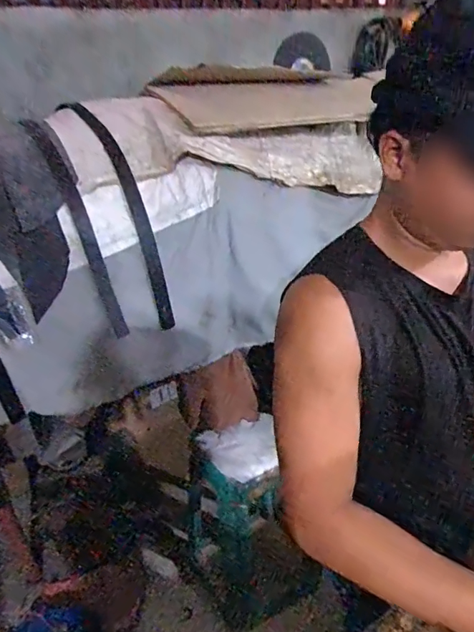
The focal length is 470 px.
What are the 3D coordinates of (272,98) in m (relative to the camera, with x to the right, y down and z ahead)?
(0.094, -0.576, 1.249)

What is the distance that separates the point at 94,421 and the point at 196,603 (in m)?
0.815

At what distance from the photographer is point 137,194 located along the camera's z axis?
96.3cm

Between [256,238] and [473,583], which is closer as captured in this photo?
[473,583]

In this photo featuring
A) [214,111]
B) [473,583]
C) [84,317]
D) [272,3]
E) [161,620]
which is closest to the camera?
[473,583]

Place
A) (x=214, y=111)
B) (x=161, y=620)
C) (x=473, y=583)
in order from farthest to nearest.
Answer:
(x=161, y=620), (x=214, y=111), (x=473, y=583)

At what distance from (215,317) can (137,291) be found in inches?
9.44

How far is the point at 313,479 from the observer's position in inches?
23.28

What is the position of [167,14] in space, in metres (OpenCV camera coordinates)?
(-0.238, -1.026, 1.606)

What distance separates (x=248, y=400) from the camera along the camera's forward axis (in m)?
1.333

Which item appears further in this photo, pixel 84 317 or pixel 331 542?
pixel 84 317

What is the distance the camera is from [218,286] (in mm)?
1134

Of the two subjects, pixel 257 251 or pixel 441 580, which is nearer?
pixel 441 580

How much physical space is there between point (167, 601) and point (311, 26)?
7.180ft

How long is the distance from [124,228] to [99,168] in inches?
4.86

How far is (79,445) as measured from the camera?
1.090m

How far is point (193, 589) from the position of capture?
151.1 cm

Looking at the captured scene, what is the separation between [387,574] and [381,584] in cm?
1.3

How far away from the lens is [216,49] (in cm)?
173.4

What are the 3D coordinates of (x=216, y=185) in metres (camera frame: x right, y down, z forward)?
(-0.044, -0.277, 1.006)

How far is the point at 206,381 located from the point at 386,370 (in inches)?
28.26

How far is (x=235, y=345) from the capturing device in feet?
4.079

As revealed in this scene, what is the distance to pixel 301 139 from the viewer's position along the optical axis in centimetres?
119.7
